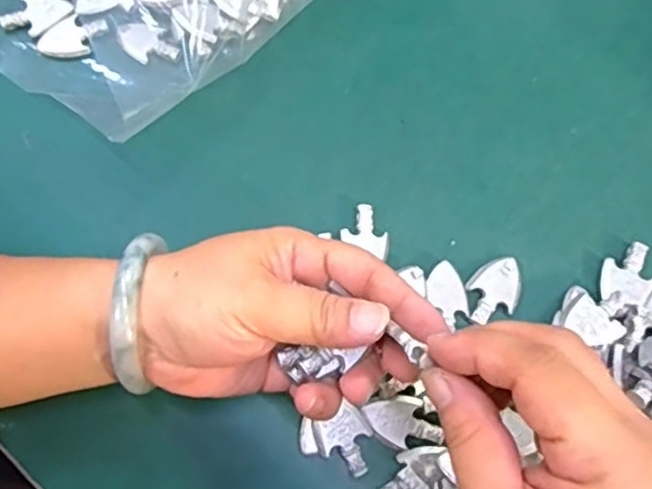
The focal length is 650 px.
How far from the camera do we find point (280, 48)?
362mm

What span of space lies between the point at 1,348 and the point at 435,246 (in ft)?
0.692

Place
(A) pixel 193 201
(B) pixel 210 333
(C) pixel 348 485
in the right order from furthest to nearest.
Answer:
(A) pixel 193 201 > (C) pixel 348 485 > (B) pixel 210 333

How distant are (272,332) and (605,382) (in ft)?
0.371

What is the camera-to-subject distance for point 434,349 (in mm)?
234

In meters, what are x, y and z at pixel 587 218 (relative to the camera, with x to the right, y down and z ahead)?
(0.134, -0.014, 0.354)

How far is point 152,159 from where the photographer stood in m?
0.344

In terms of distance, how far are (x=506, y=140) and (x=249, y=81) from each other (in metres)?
0.144

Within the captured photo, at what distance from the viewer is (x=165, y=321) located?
245 mm

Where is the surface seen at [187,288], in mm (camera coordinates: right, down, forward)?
(-54, 17, 245)

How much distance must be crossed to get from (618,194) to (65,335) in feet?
0.938

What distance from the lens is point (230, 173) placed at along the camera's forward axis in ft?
1.142

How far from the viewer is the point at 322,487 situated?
30.5 cm

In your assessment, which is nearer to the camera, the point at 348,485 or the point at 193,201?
the point at 348,485

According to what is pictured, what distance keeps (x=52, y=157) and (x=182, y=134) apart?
7.1 centimetres

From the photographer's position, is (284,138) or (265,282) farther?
(284,138)

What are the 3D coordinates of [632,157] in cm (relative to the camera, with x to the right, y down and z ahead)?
(16.2, -4.8, 36.7)

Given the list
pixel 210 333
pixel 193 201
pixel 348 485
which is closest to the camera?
pixel 210 333

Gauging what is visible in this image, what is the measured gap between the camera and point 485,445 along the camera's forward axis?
22.3 centimetres

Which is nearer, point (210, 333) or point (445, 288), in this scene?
point (210, 333)

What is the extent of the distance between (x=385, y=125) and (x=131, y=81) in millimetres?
143

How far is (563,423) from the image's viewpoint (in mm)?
201

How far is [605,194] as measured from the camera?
359mm
